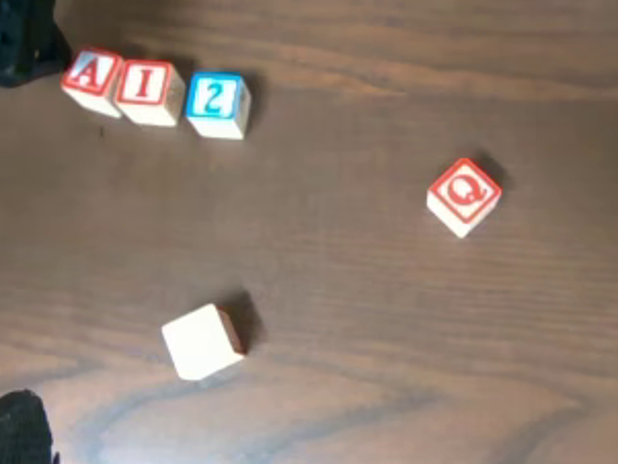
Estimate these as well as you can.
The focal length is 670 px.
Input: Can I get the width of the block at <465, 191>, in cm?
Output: 3.6
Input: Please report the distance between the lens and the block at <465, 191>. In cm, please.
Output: 37.3
